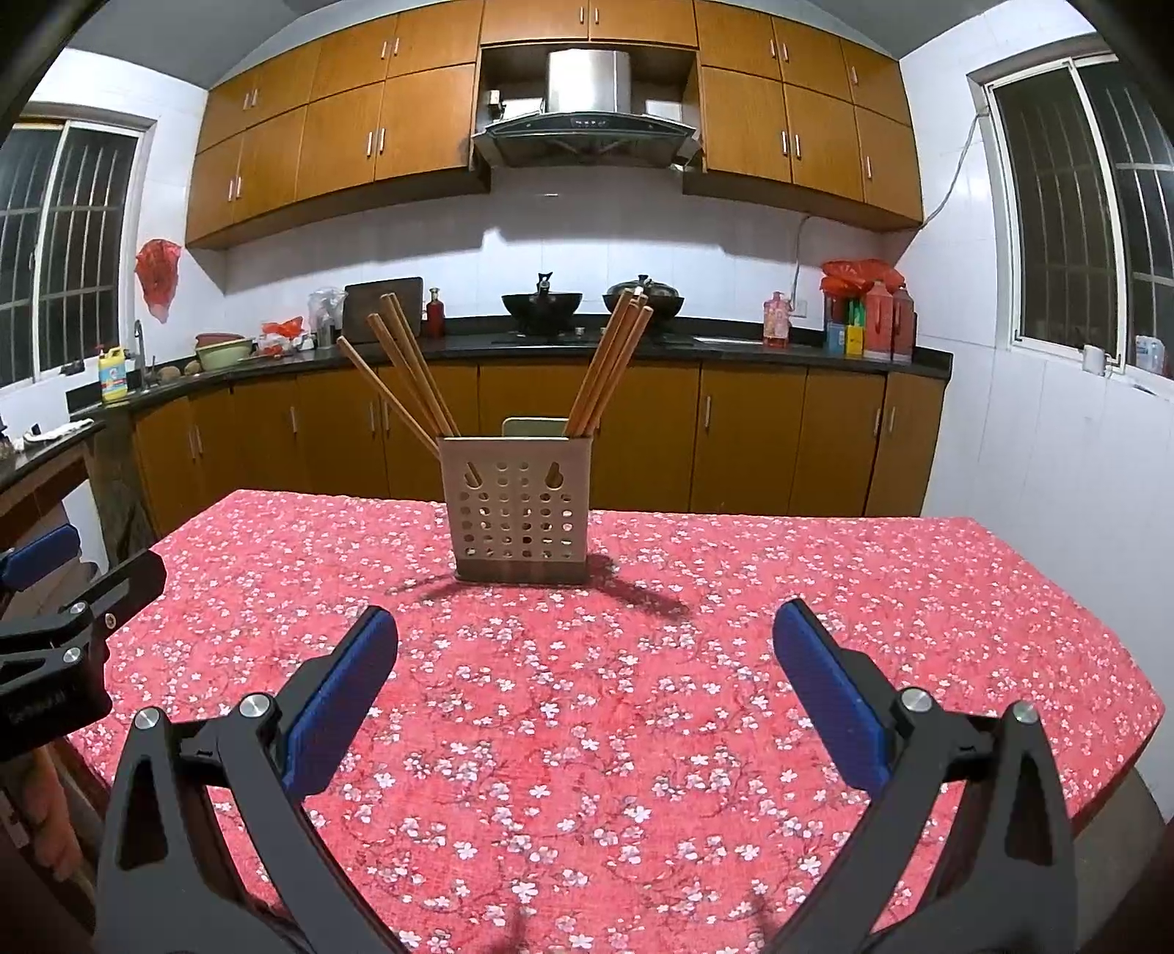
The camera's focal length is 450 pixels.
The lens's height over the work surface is 24.3 cm.
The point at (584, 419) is 16.0 cm above the work surface.
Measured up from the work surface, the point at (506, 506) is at 7.9 cm.
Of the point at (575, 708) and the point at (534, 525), the point at (534, 525) is higher.
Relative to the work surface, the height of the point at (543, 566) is 1.7 cm.
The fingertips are 16.4 cm off the work surface.
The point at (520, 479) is 10.5 cm above the work surface.
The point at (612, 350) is 21.7 cm above the work surface.
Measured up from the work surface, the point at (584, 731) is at 0.0 cm.
